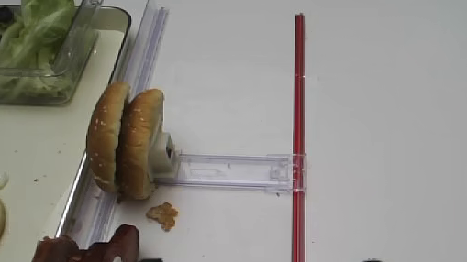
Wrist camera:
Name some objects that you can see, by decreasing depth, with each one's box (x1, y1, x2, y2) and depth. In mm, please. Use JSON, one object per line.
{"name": "clear plastic rail", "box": [155, 153, 305, 192], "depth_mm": 402}
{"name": "brown food crumb", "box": [146, 202, 179, 232], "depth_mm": 379}
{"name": "bread bun", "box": [117, 89, 164, 200], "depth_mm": 339}
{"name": "bread bun", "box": [86, 82, 130, 193], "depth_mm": 315}

